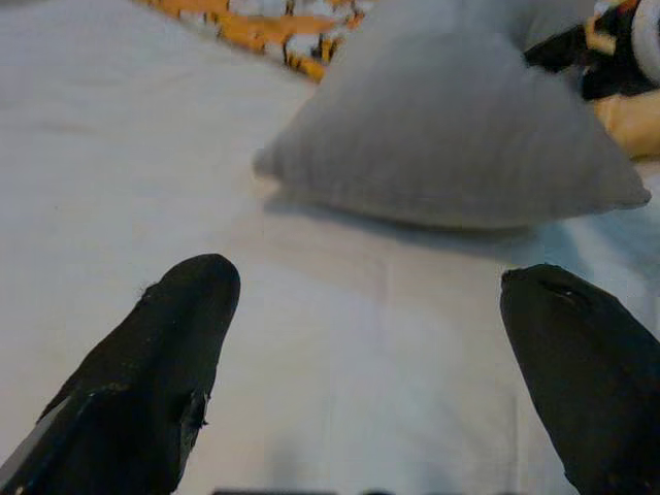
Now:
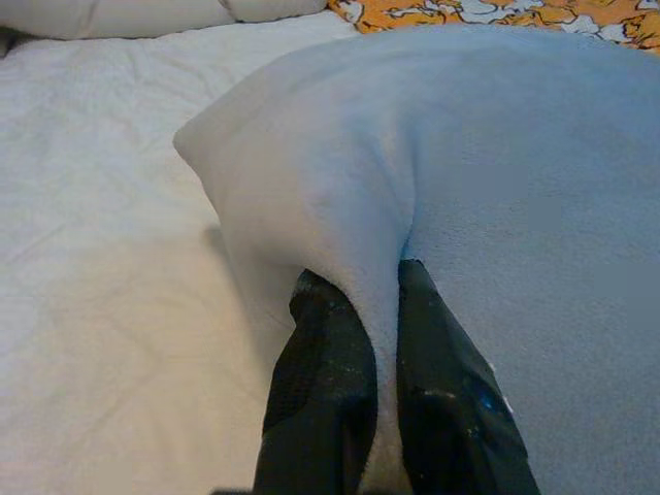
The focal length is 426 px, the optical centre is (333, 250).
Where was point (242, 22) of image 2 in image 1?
out of view
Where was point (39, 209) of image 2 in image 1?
out of view
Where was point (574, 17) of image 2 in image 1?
out of view
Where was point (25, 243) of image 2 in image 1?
out of view
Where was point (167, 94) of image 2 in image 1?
out of view
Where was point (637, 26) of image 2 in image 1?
out of view
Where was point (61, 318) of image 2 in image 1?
out of view
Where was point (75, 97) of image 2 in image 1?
out of view
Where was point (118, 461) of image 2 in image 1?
out of view
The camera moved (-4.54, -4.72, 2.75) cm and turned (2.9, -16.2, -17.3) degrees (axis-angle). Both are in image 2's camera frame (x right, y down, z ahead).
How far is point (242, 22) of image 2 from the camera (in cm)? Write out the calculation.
Match in image 1: out of view, so can't triangulate
Depth ≈ 92.7 cm
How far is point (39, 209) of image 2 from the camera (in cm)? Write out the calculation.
Match in image 1: out of view, so can't triangulate
Depth ≈ 45.5 cm
